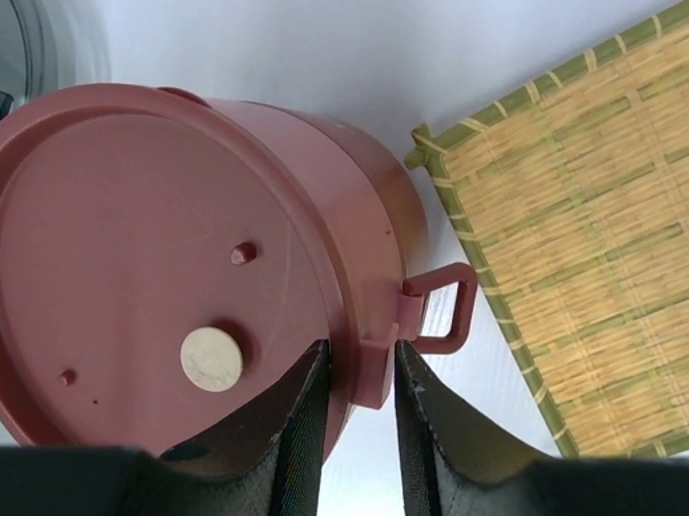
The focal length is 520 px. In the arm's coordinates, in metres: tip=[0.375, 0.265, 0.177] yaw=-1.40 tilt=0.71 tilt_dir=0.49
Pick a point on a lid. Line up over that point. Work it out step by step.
Lid: at (136, 235)
Where the gripper would land: (358, 344)
Error right in the image: about -0.073 m
Error up in the image: about 0.028 m
Image right, in the arm's axes = (cos(yaw), sin(yaw)) = (cos(-1.40), sin(-1.40)) = (0.170, -0.985)
Image up, in the arm's axes = (-sin(yaw), cos(yaw)) = (0.985, 0.170)
Move = error right * image right + error up * image up = -0.073 * (0.170, -0.985) + 0.028 * (0.985, 0.170) = (0.015, 0.077) m
New position = tip + move = (0.375, 0.265) + (0.015, 0.077) = (0.390, 0.342) m
Distance to move = sqrt(0.015^2 + 0.077^2) = 0.078 m
Already lined up (within 0.02 m)? 0.078 >= 0.02, so no
